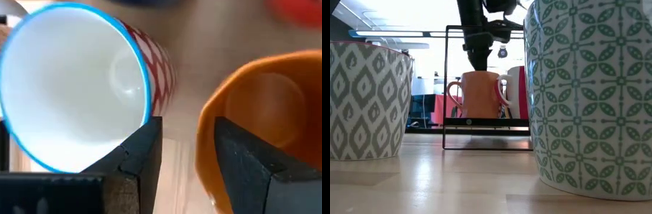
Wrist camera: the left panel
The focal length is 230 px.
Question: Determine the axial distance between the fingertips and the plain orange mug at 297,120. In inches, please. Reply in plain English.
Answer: Only counting the approach direction, the plain orange mug at 297,120 is forward of the fingertip plane by 2.4 in.

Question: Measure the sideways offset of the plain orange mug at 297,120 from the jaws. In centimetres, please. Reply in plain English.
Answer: The side-to-side move that centers the gripper on the plain orange mug at 297,120 is 8.7 cm to the right.

